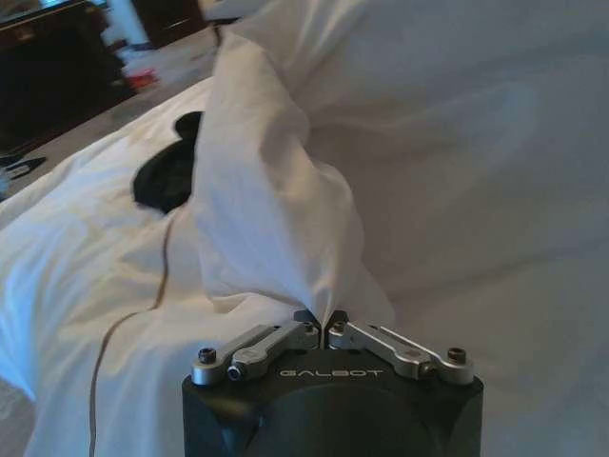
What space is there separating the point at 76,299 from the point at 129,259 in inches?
3.36

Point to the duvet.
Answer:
(266, 228)

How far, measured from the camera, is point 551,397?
12.60 inches

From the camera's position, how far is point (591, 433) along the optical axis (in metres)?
0.299

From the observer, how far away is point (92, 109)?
2.959 metres

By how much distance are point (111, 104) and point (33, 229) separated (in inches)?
110.18

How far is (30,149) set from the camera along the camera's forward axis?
2719mm

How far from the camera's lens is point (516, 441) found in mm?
303

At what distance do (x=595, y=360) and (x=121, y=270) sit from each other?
554 millimetres

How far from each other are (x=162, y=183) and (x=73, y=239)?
0.171 metres

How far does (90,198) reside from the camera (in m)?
0.705

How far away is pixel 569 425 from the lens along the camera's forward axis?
0.306 meters

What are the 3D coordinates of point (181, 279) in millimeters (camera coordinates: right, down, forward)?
(-152, 61, 474)

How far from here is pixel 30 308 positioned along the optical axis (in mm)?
530

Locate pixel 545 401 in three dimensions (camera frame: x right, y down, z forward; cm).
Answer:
(21.2, 14.7, 31.9)

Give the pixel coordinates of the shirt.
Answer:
[167,167]
